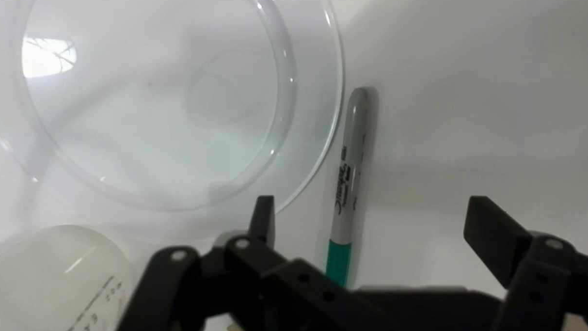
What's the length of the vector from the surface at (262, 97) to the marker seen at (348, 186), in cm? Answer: 6.7 centimetres
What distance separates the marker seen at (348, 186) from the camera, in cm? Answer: 19.6 centimetres
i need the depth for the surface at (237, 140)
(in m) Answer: 0.194 metres
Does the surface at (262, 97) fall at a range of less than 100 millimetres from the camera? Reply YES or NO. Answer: NO
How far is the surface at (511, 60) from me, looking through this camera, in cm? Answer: 18.0 centimetres
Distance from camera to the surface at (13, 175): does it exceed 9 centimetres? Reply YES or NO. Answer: YES
